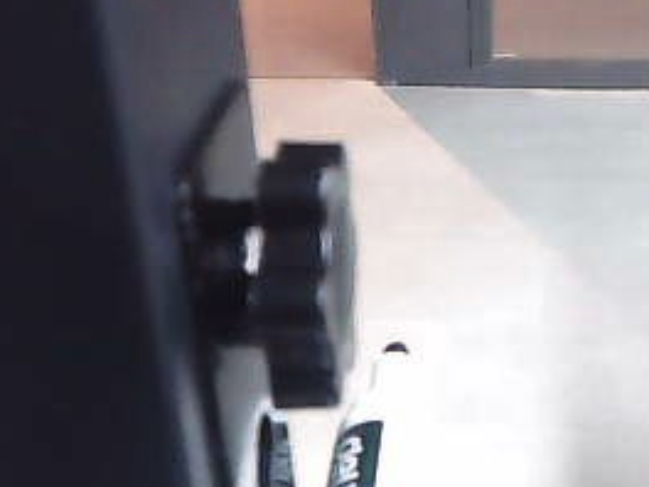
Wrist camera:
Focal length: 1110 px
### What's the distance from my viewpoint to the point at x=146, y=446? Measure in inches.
approx. 3.4 inches

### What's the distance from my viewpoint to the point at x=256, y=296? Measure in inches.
approx. 3.6 inches

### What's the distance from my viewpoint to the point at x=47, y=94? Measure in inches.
approx. 3.0 inches

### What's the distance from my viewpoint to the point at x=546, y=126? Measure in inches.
approx. 99.2 inches

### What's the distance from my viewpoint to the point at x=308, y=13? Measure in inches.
approx. 120.6 inches

